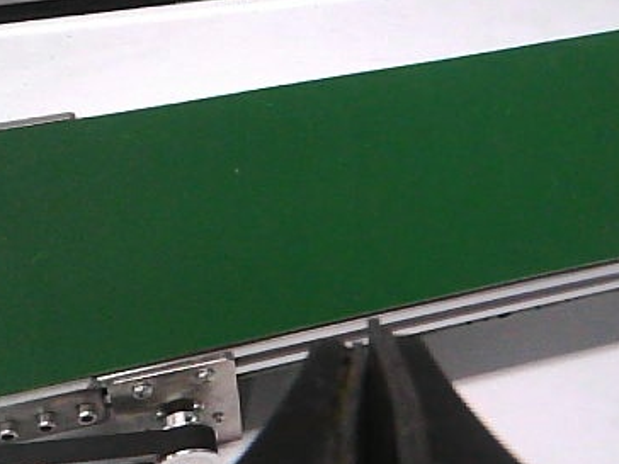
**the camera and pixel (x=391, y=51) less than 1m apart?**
yep

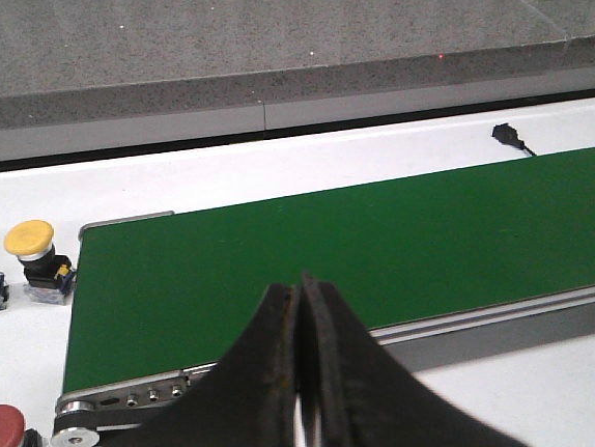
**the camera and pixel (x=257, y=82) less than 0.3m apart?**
nope

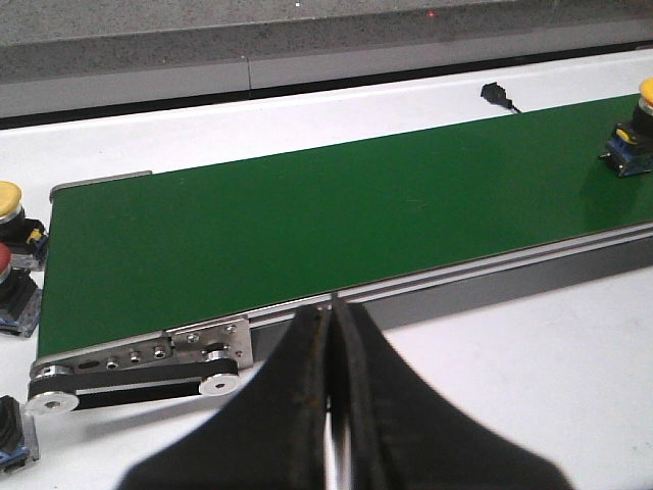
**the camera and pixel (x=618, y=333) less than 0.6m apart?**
yep

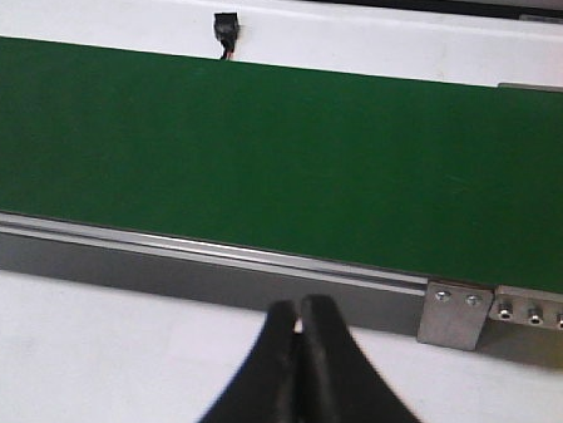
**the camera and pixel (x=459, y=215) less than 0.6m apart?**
yep

